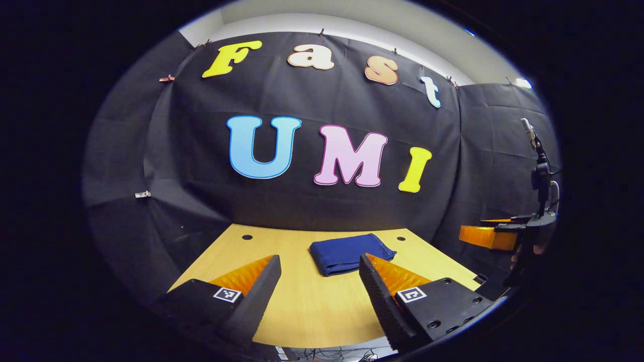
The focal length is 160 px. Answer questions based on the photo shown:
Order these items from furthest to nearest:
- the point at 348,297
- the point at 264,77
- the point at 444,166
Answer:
the point at 444,166 → the point at 264,77 → the point at 348,297

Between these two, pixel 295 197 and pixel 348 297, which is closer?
pixel 348 297

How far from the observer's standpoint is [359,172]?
760mm

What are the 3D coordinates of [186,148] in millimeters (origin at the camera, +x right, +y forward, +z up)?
(-702, 604, 213)

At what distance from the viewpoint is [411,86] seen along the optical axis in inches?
26.85

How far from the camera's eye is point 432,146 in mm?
782

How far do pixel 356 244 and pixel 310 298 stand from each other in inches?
15.04

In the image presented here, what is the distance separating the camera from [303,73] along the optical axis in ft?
1.970

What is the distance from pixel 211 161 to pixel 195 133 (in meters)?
0.196

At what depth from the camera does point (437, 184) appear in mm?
843

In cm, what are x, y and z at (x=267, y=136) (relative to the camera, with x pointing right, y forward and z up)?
(-23.6, 65.8, 24.2)

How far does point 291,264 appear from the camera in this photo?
0.577 metres

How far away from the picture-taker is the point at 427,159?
79.9cm

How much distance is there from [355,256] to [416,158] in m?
0.667

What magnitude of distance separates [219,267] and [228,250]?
0.417ft

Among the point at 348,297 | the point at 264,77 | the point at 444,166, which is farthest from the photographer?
the point at 444,166

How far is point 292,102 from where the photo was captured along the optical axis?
2.076 ft

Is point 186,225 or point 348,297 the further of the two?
point 186,225

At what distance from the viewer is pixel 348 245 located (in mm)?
699

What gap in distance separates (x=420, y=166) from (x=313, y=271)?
828 millimetres

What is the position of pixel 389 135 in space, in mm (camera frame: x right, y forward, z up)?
(347, 736, 281)

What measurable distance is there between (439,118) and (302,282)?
4.099 ft

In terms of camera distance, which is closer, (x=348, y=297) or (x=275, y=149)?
(x=348, y=297)
